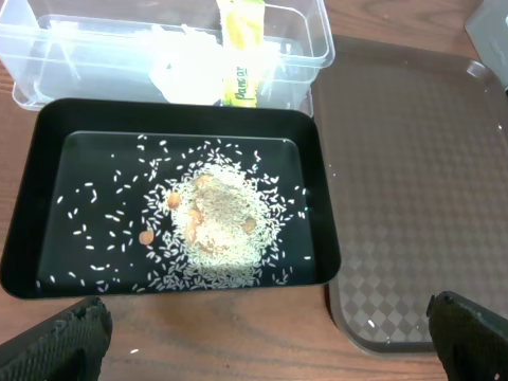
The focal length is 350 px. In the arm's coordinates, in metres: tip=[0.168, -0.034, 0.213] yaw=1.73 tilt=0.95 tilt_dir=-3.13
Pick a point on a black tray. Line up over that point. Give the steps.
Black tray: pixel (88, 132)
Going straight down, the gripper lands at: (208, 350)
Offset right in the image ≈ -0.142 m
Offset up in the image ≈ 0.202 m
Image right, in the arm's axes = (cos(yaw), sin(yaw)) = (cos(1.73), sin(1.73)) = (-0.159, 0.987)
Image up, in the arm's axes = (-sin(yaw), cos(yaw)) = (-0.987, -0.159)
Move = offset right × image right + offset up × image up = -0.142 × (-0.159, 0.987) + 0.202 × (-0.987, -0.159) = (-0.177, -0.172) m
Target = tip + move = (0.168, -0.034) + (-0.177, -0.172) = (-0.009, -0.206) m
Length of the move = √((-0.177)² + (-0.172)²) = 0.247 m
Lined up before moving (within 0.02 m)? 0.247 ≥ 0.02, so no
